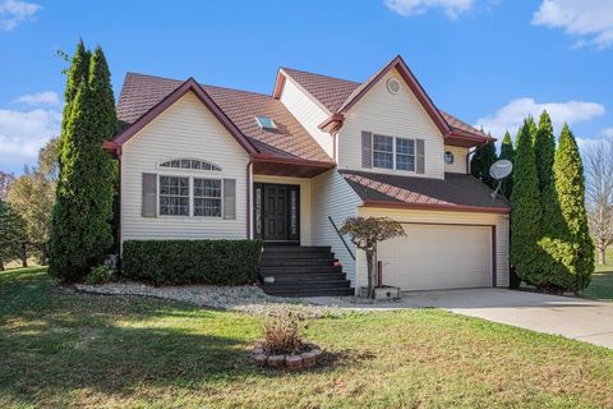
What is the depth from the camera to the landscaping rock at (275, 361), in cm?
516.6
